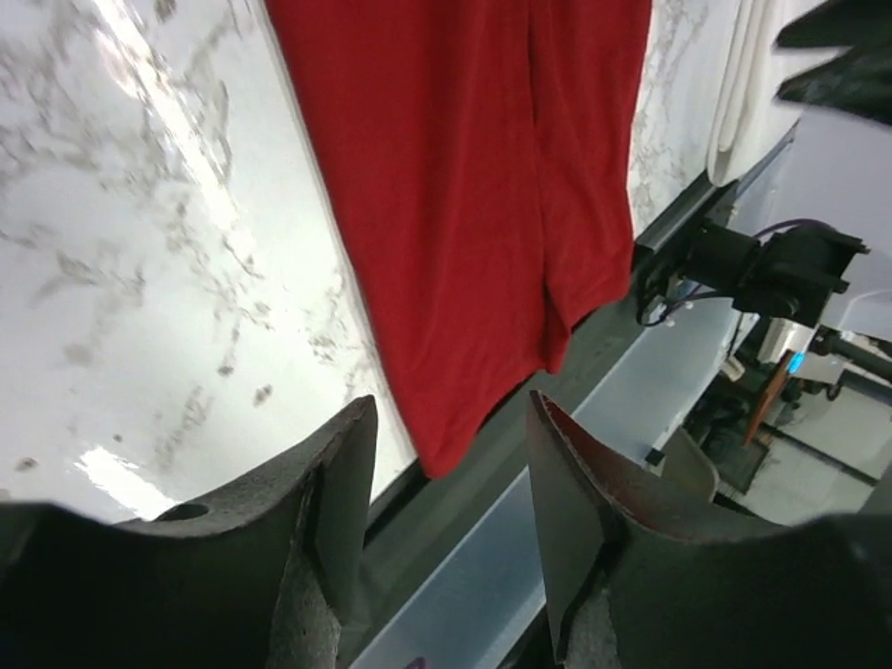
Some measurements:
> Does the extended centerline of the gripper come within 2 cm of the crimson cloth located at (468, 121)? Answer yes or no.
Yes.
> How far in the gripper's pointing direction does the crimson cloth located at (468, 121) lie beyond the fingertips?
5.9 in.
